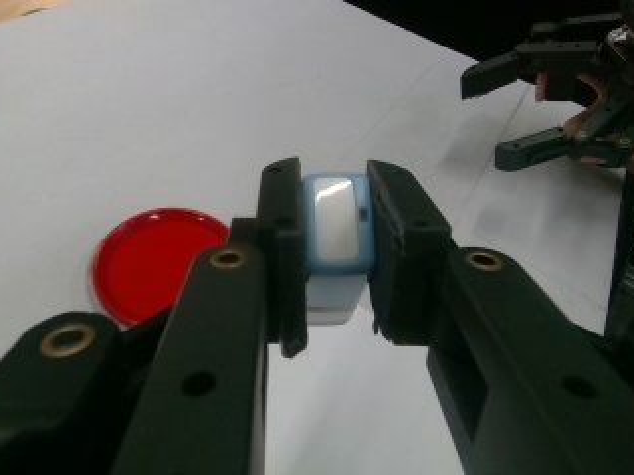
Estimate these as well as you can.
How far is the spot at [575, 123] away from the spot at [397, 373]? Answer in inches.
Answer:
It's about 9.3 in.
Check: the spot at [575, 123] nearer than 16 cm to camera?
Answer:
no
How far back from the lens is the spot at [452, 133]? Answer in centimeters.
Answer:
Maybe 37.0 cm.
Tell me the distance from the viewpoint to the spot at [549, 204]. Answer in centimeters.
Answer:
The camera is 33.6 cm from the spot at [549, 204].
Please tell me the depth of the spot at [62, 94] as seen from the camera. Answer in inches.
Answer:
About 11.8 in from the camera.
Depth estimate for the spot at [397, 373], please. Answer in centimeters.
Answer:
Roughly 21.9 cm from the viewpoint.
